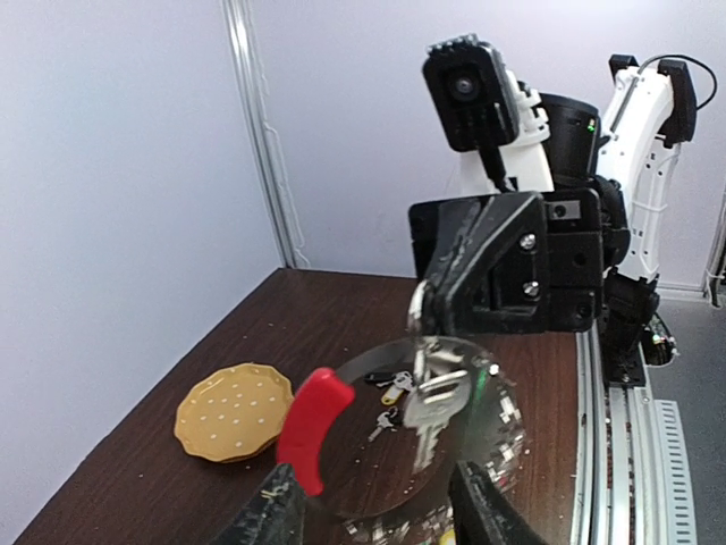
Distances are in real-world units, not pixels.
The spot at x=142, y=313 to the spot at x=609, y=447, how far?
Roughly 767 mm in a straight line.
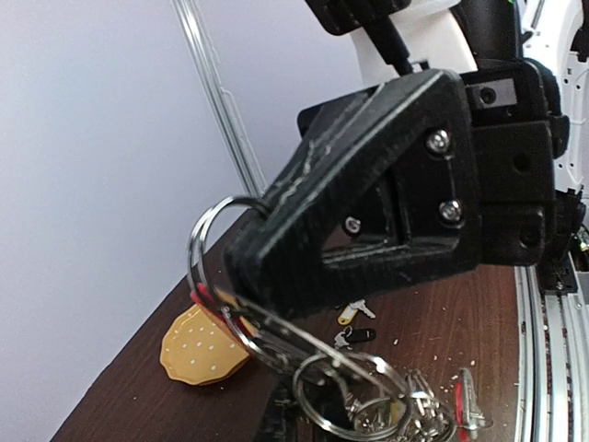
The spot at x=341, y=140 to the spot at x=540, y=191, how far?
Roughly 68 mm in a straight line.
